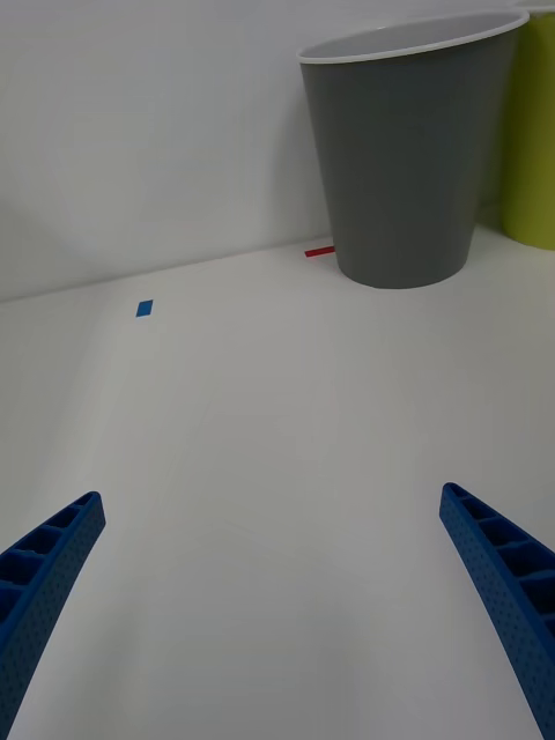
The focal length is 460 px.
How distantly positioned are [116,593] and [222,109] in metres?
0.514

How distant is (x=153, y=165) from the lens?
1.847ft

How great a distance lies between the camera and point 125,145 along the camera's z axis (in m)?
0.546

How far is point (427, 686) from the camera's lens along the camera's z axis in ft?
0.763

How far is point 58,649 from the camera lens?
279 millimetres

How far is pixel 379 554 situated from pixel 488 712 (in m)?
0.093

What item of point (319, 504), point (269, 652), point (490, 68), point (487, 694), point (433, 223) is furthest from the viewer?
point (433, 223)

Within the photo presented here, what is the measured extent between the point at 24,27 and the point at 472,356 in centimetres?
56.2

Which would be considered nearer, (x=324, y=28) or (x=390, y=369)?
(x=390, y=369)

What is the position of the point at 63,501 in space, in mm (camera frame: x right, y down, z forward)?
(-173, 105, 366)

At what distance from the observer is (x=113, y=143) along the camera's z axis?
0.544m

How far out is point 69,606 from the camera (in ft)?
0.977

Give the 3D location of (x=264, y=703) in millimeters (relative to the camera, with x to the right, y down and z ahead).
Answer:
(-6, 176, 239)

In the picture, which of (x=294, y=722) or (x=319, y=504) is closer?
(x=294, y=722)

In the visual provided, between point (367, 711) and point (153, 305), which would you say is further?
point (153, 305)

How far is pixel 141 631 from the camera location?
0.278m

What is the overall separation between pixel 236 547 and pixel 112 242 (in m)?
0.471

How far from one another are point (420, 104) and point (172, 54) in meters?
0.289

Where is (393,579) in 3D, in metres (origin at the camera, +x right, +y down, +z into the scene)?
(0.072, 0.127, 0.276)

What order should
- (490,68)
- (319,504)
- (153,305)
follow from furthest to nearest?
(153,305), (490,68), (319,504)

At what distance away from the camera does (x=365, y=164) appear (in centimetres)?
43.2

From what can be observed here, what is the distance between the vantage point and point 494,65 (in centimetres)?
36.9

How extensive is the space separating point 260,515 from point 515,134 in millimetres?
479
